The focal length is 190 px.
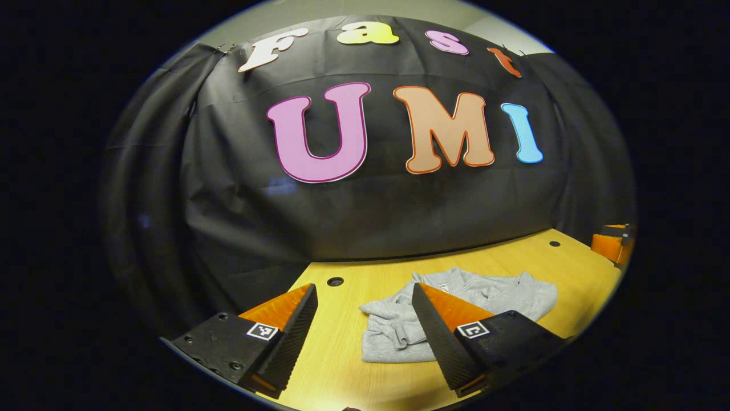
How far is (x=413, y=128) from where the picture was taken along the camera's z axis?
1.426ft

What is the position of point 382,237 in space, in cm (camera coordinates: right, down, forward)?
(5.3, 9.9, 52.4)

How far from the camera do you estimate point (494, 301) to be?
9.99 inches

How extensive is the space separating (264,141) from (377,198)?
387 millimetres

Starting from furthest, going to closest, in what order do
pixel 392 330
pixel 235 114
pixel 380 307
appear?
pixel 235 114, pixel 380 307, pixel 392 330

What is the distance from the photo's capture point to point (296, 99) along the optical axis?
42.5cm

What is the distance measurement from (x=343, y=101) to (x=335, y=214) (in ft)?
1.201

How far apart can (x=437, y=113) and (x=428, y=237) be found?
41.5 centimetres

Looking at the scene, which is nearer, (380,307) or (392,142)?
(380,307)

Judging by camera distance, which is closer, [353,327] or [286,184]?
[353,327]

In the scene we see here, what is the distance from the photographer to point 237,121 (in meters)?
0.419

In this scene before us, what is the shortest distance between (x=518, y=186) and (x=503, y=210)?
0.106 m

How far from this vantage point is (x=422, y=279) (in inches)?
16.86

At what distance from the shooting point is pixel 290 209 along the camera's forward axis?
0.508 metres

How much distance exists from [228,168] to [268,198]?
7.06 inches

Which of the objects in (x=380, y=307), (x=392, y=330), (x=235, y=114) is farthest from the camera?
(x=235, y=114)

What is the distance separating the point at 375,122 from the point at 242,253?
62.0cm

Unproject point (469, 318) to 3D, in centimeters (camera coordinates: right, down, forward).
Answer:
(5.8, 6.9, 7.1)

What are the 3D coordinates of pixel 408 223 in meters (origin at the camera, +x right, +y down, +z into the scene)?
(0.124, 0.050, 0.504)

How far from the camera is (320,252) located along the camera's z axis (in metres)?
0.562

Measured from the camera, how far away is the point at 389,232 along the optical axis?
1.692 ft

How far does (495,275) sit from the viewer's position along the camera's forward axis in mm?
376

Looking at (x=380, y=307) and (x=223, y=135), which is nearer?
(x=380, y=307)
